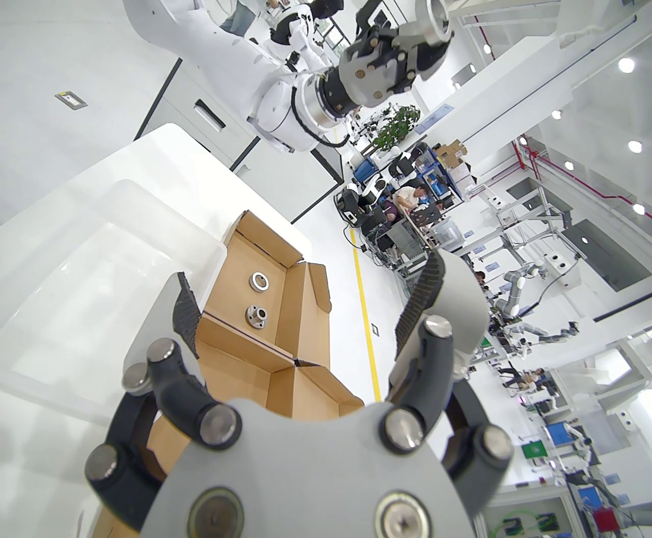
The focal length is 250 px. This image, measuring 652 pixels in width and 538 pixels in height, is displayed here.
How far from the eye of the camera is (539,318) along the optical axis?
15.428ft

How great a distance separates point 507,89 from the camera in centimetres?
376.5

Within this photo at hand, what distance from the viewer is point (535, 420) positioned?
5.277 meters

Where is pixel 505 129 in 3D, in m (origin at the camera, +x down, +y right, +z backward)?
(-2.352, 3.408, -4.180)

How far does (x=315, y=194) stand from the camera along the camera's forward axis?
43.95 inches

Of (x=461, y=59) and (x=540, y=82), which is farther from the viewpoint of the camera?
(x=461, y=59)

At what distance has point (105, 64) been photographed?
184.5cm

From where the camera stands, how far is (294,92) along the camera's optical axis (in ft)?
1.170

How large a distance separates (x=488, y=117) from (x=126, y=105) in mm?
5202

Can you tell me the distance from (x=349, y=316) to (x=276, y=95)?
221.0cm

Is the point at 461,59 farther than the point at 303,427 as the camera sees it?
Yes

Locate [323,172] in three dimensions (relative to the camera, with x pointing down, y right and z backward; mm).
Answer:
(-369, 29, -1036)

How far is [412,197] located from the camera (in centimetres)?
443.0

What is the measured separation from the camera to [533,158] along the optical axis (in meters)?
5.938

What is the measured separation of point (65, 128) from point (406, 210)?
428.0 centimetres

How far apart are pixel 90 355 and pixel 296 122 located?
0.431 metres

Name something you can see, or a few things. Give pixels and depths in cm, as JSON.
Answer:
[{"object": "small washer", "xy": [260, 280], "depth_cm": 62.5}]

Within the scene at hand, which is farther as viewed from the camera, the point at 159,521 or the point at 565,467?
the point at 565,467
